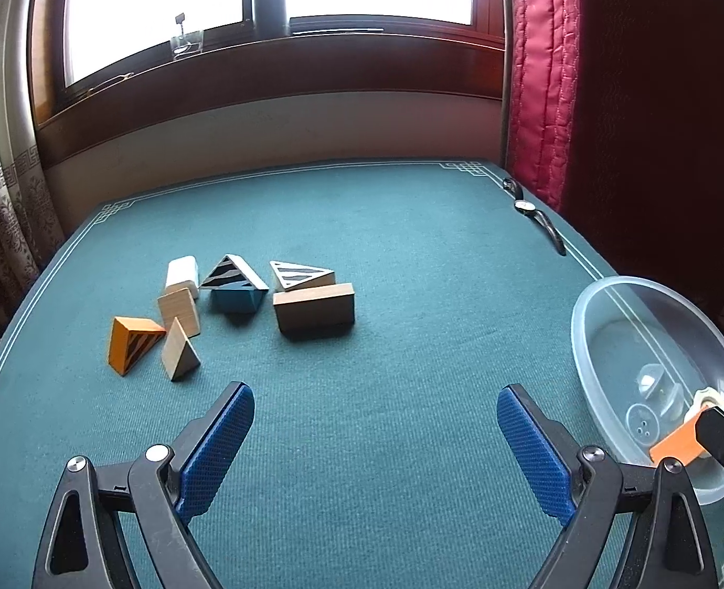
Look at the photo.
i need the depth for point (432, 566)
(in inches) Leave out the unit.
4.5
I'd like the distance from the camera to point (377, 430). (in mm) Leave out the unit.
179
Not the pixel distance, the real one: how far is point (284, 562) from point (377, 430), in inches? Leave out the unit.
3.8
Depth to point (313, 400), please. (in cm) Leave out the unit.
19.5
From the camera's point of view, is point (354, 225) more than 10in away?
yes
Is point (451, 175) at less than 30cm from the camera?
no
